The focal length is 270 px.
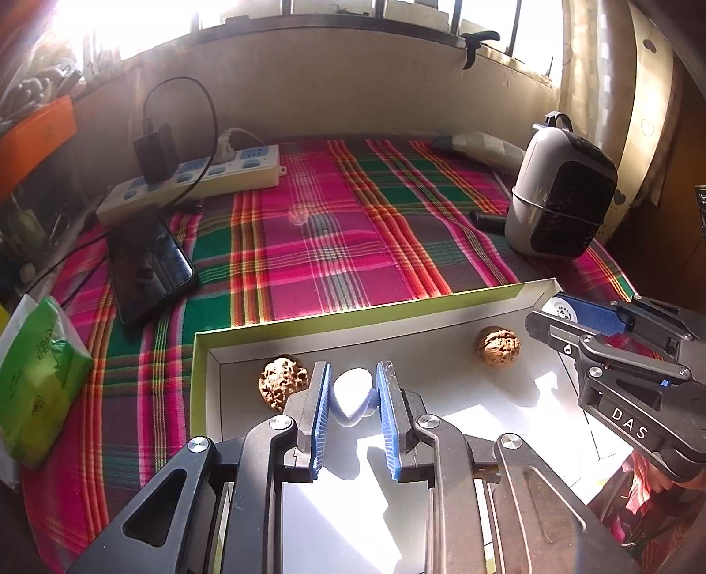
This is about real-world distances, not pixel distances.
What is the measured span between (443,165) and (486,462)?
0.392 meters

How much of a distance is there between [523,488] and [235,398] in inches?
5.60

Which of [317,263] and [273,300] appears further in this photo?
[317,263]

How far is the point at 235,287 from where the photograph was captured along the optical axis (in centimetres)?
18.5

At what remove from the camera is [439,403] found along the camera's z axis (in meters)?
0.143

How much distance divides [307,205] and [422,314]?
165mm

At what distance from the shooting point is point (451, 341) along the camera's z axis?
0.552 feet

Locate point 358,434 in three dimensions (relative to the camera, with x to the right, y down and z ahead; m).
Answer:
(0.003, 0.071, 0.131)

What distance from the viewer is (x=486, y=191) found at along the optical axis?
0.313 m

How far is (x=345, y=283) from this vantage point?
194 mm

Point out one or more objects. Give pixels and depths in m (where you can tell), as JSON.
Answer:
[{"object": "dark phone", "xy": [148, 265], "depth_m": 0.184}, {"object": "green tissue pack", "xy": [39, 379]}, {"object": "walnut", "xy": [282, 383], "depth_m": 0.118}]

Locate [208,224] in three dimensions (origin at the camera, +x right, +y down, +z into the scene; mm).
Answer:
(-140, -73, 230)

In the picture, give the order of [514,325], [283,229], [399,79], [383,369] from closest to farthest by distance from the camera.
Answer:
[383,369] < [514,325] < [283,229] < [399,79]

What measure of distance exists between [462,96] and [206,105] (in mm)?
435

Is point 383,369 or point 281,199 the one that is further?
point 281,199

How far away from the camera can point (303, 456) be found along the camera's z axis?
66 millimetres

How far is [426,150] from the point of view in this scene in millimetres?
383

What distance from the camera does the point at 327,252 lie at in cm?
21.2
